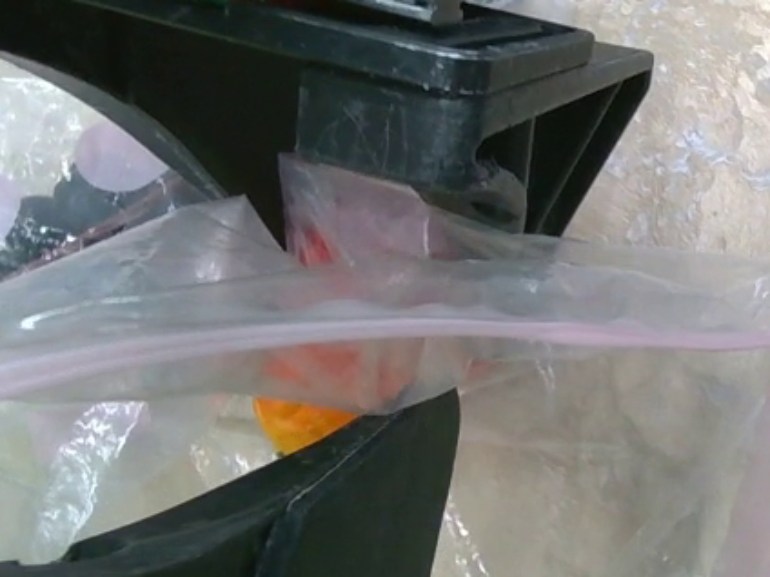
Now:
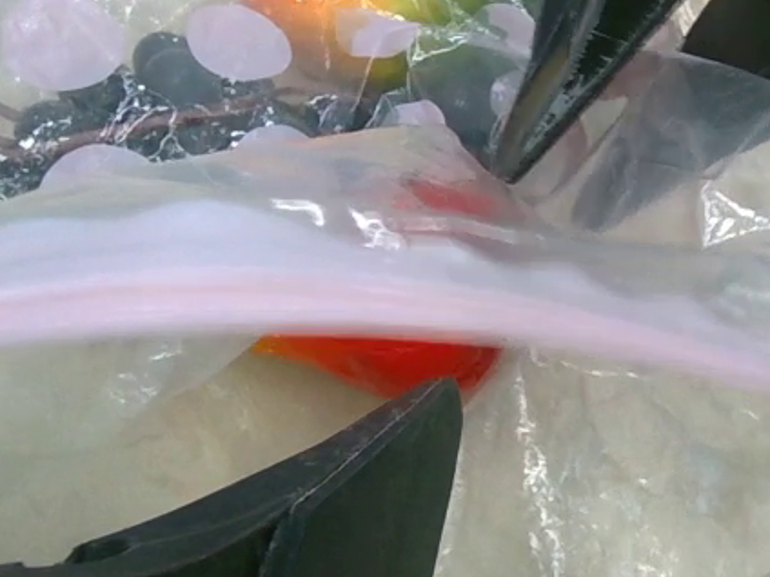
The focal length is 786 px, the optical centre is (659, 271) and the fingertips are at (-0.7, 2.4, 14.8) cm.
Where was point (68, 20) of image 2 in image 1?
out of view
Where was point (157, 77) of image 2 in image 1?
[69, 212]
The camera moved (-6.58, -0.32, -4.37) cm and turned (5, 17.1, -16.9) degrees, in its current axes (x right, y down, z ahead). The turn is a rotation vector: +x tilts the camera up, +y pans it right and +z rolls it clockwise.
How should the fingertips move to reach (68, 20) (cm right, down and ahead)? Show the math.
Match in image 1: out of view, so can't triangulate
Estimated depth ~ 19.8 cm
Right of the camera ~ -15.1 cm
Down from the camera ~ -6.4 cm
Offset = (right, down, depth) - fingertips = (-15.1, -6.4, 19.8) - (-0.7, 2.4, 14.8) = (-14.4, -8.8, 5.0) cm
Between the fingers? no
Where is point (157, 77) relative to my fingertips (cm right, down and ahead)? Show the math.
Match in image 1: (69, 212)
Lens distortion: small
Without the rotation = (69, 212) rotated by (-5, -17.1, 16.9) degrees = (-349, 6)
Shift in x = -349 - 157 = -506 px
Pixels from centre = -349 - 659 = -1008 px
Depth = (focal length * move right - pixels from centre * move ahead) / shift = (786 * (-6.58) - (-1008) * (-4.37)) / (-506) = (-5171.88 - 4404.96) / (-506) = -9576.84 / (-506) = 18.9 cm
Right of the camera = (x - centre x) * depth / focal length = (157 - 659) * 18.9 / 786 = -12.1 cm
Down from the camera = (y - centre y) * depth / focal length = (77 - 271) * 18.9 / 786 = -4.7 cm
Offset = (right, down, depth) - fingertips = (-12.1, -4.7, 18.9) - (-0.7, 2.4, 14.8) = (-11.4, -7.1, 4.1) cm
Between the fingers? no
